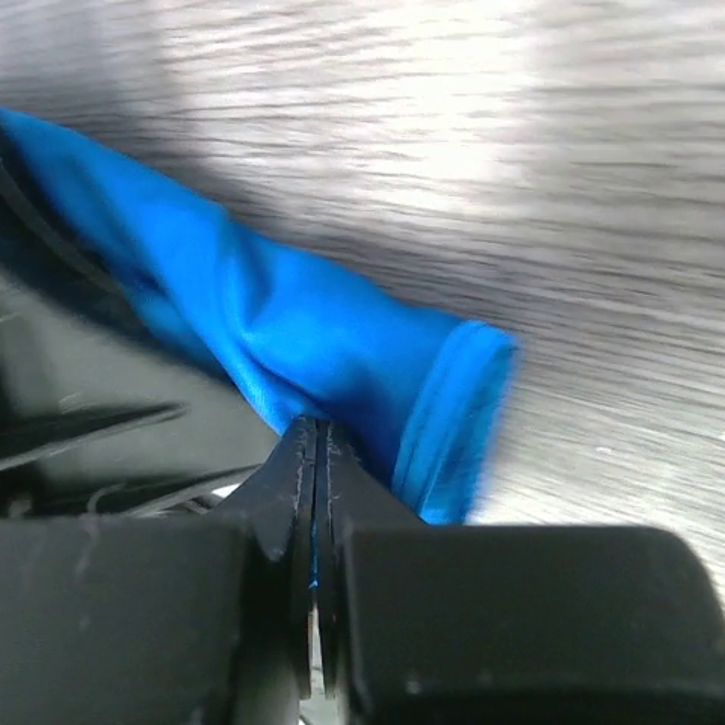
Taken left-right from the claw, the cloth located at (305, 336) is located 2 millimeters to the left.
